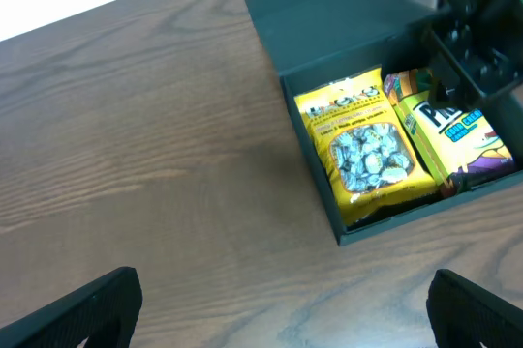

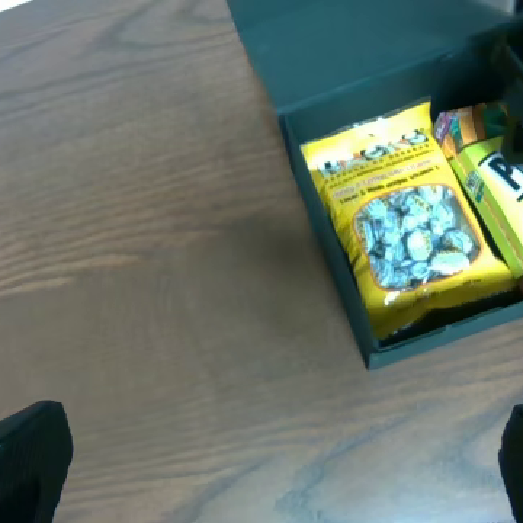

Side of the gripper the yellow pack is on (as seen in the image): right
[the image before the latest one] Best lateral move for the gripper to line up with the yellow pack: right.
